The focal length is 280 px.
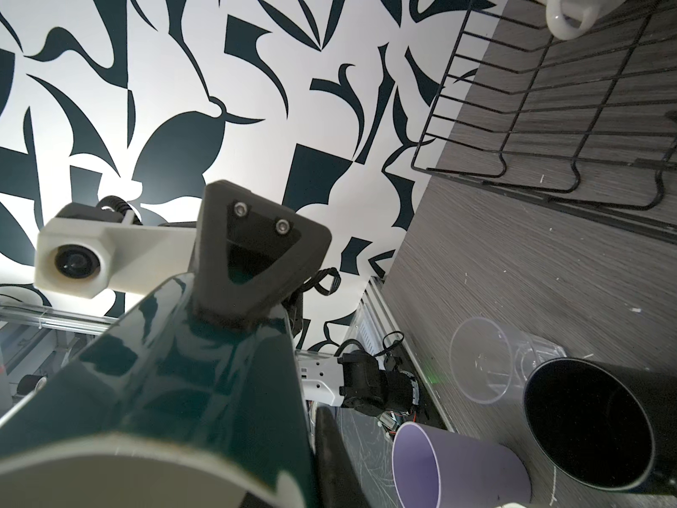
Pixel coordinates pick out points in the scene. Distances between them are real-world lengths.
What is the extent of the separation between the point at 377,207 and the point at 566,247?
38.9 centimetres

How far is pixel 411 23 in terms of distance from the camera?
55.0 cm

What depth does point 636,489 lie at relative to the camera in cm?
19.1

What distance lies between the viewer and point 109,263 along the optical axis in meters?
0.14

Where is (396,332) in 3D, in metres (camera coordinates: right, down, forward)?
(0.112, 0.148, 0.592)

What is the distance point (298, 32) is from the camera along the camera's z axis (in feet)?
1.69

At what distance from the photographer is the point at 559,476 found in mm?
314

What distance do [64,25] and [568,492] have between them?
2.993 feet

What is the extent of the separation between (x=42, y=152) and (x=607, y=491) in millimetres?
876

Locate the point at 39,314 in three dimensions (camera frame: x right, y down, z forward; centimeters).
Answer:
(-74.4, 14.0, 62.5)

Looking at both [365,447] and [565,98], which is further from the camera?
[365,447]

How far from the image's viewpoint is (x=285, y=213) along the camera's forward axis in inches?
5.12

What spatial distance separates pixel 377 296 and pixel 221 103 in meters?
0.53

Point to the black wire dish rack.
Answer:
(532, 110)

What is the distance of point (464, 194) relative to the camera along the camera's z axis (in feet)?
1.73

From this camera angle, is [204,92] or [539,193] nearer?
[539,193]

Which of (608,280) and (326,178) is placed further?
(326,178)

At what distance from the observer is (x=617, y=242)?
12.27 inches
